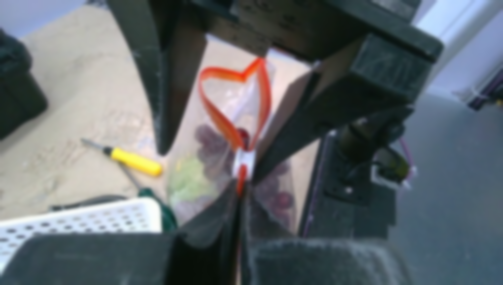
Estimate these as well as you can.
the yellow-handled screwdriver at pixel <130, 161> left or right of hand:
Left
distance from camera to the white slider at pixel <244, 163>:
15 cm
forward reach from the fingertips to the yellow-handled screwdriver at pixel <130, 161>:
16 cm
